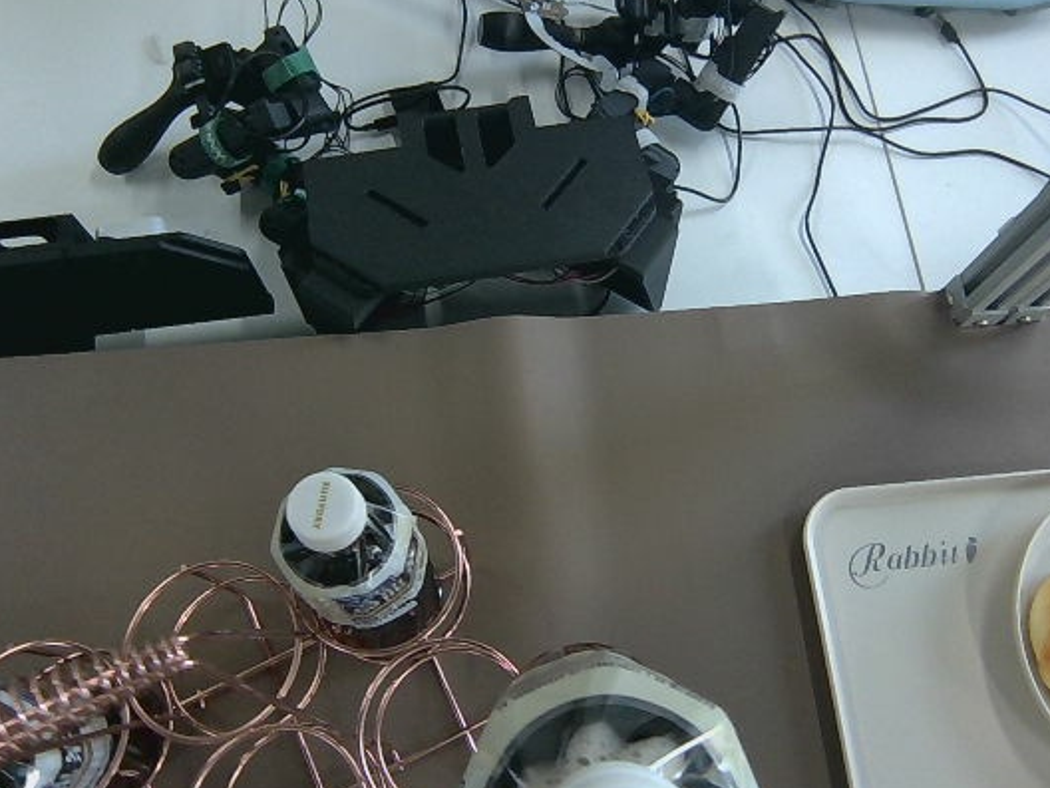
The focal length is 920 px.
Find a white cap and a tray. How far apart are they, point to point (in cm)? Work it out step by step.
White cap: at (327, 510), depth ≈ 39.9 cm
Tray: at (955, 753), depth ≈ 55.1 cm
Offset in the image plane ≈ 37.6 cm
Depth offset = 55.1 - 39.9 = 15.2 cm
Distance = √(offset in the image plane² + depth offset²) = √(37.6² + 15.2²) = 40.6 cm
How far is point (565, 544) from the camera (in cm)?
58.9
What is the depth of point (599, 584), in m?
0.580
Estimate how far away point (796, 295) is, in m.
0.774
